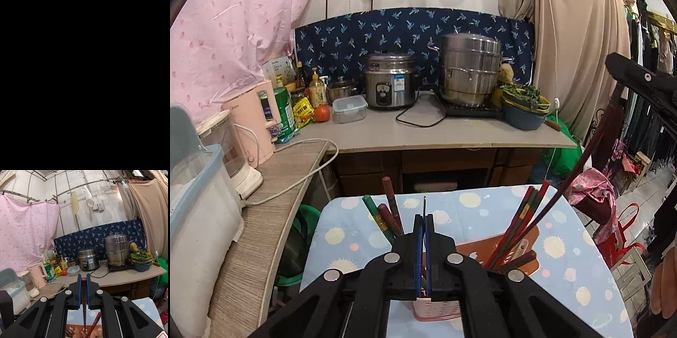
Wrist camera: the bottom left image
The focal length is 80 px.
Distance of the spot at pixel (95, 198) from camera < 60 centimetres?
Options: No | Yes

No

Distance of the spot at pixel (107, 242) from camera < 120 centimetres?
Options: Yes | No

Yes

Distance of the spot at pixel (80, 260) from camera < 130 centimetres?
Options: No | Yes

Yes

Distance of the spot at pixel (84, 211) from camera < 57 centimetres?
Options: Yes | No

No

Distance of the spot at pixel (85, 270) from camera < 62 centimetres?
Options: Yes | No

No

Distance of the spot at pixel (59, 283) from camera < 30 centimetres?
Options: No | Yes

No

